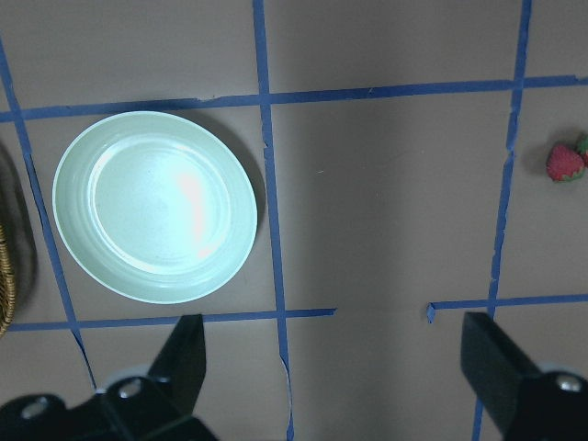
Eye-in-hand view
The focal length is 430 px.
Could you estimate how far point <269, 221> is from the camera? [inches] Depth: 17.5 inches.
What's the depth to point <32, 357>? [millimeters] Somewhere near 505 millimeters.
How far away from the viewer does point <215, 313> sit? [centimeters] Somewhere near 48.3 centimeters.
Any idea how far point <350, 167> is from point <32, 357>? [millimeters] The distance is about 431 millimeters.
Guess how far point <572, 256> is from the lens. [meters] Point <572, 256> sits about 0.463 meters away.
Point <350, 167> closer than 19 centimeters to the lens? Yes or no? No.
